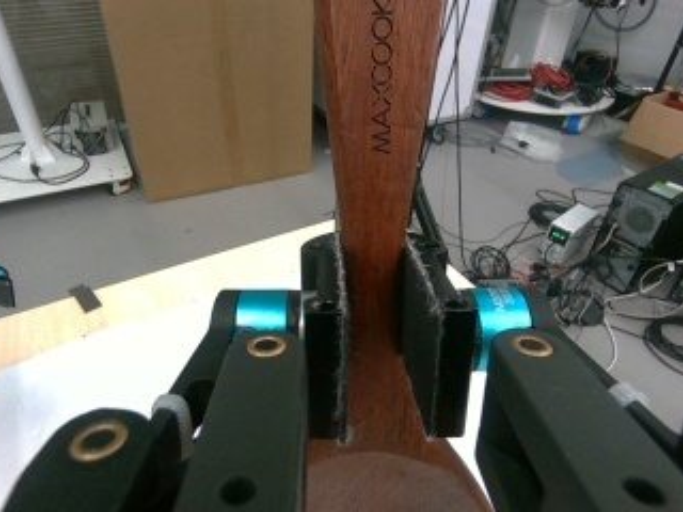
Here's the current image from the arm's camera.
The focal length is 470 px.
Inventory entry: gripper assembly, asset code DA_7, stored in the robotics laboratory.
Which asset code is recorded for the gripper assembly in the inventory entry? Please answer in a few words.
DA_7
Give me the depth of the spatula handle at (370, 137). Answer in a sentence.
The depth of the spatula handle at (370, 137) is 0.3 ft.
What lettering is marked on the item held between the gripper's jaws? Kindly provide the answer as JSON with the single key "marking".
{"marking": "MAXCOOK"}
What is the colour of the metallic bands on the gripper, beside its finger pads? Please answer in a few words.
Bright turquoise blue
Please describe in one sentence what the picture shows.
A black robotic gripper holds a brown wooden utensil upright above a pale table, with a cardboard panel, cables and electronic equipment in the background.
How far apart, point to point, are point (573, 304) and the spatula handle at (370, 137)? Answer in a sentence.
distance from point (573, 304) to the spatula handle at (370, 137) is roughly 5.2 ft
